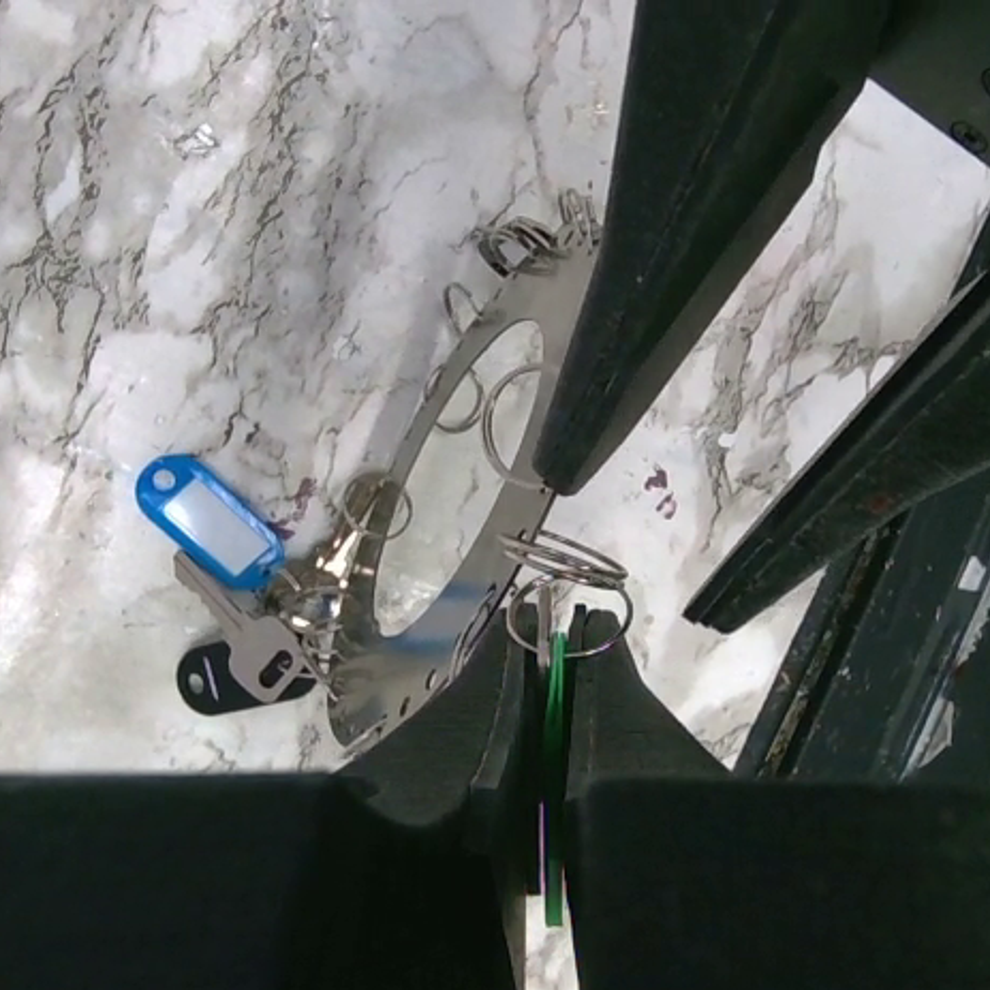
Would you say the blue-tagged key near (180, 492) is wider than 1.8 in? No.
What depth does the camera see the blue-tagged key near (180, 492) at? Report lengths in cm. 25 cm.
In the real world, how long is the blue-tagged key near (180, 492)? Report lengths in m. 0.05 m.
